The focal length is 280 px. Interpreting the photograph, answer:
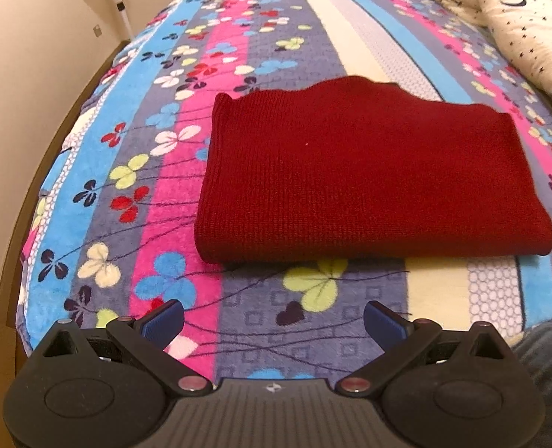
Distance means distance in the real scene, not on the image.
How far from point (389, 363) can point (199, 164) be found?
1.201 ft

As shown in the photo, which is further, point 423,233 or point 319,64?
point 319,64

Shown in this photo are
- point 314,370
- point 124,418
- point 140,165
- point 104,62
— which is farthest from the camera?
point 104,62

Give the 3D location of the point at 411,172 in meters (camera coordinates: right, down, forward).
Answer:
(0.166, -0.065, 0.309)

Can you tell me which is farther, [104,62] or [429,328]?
[104,62]

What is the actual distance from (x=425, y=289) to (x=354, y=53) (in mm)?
555

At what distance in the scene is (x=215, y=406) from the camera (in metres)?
0.050

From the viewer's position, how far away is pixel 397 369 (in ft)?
0.208

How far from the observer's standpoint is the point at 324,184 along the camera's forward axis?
0.978 feet

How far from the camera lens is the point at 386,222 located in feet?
0.905

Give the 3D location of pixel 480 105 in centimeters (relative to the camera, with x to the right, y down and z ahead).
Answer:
(37.4, -22.3, 37.3)

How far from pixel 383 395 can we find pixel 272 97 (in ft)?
1.325

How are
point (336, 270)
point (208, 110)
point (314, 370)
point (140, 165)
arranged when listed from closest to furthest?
point (314, 370), point (336, 270), point (140, 165), point (208, 110)

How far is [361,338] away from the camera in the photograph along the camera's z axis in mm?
266

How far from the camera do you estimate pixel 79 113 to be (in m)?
1.303

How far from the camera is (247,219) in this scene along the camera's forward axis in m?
0.277

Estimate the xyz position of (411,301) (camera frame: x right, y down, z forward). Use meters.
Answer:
(0.153, 0.087, 0.278)

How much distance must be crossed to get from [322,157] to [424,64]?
1.692 feet

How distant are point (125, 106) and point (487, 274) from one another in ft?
2.269

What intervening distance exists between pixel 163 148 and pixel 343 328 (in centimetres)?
36.3

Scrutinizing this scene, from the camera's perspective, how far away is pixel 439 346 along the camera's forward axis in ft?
0.258

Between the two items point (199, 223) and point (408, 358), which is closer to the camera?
point (408, 358)

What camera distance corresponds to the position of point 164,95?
0.484 m
